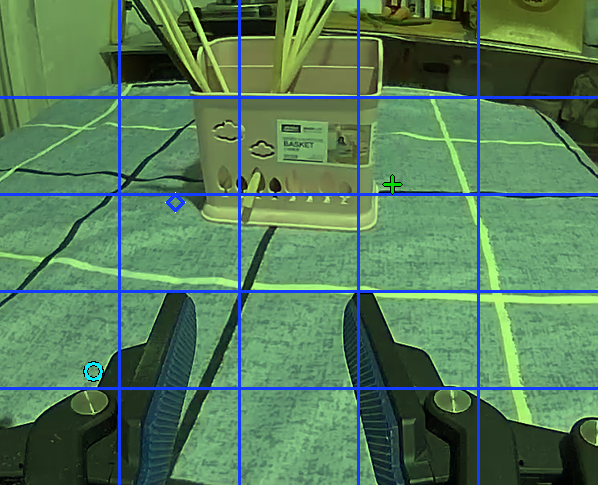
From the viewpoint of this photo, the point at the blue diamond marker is 42.9 centimetres away.
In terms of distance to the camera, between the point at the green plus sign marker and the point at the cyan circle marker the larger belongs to the point at the green plus sign marker.
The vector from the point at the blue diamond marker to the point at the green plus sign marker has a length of 20.3 centimetres.
